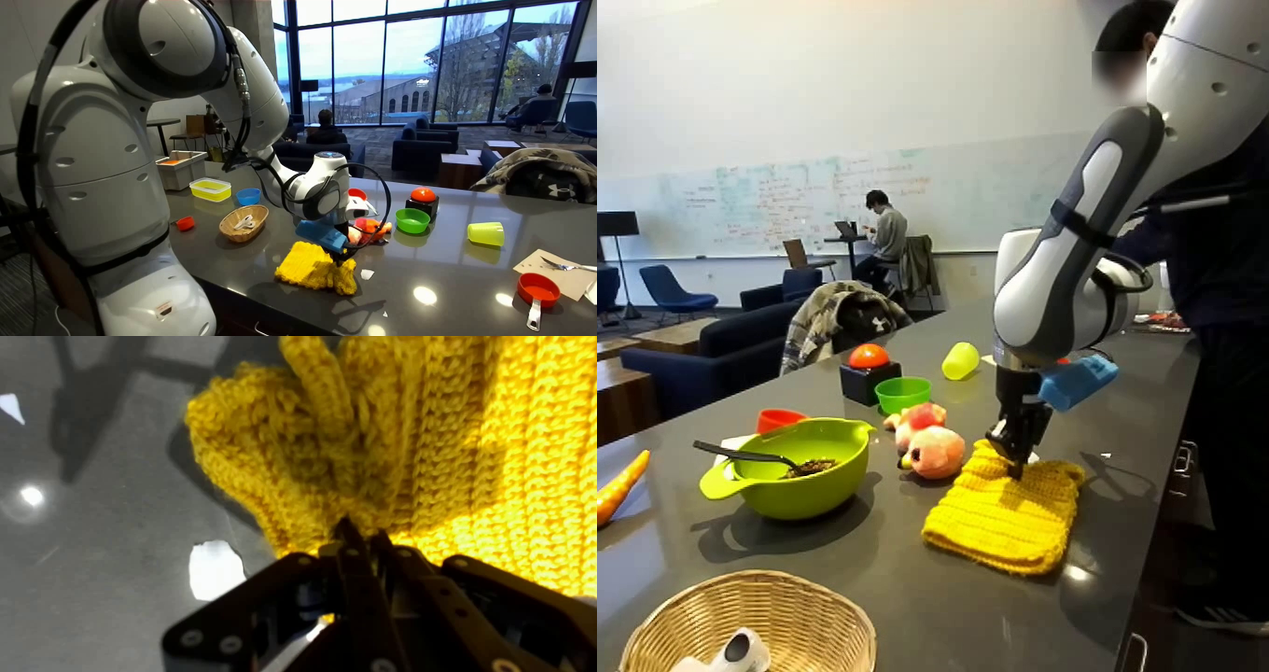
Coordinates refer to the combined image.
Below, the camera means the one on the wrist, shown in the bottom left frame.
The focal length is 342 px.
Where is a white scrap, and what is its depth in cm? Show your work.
Location: (215, 571)
Endpoints: (189, 577), (241, 559)
Span in the image = sqrt((241 - 189)^2 + (577 - 559)^2) = 55 px
Real span ≈ 3.5 cm
Distance = focal length * real span / span in the image = 342 * 3.5 / 55 = 21.8 cm
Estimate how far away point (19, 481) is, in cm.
18.1
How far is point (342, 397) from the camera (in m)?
0.137
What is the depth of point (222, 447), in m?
0.147
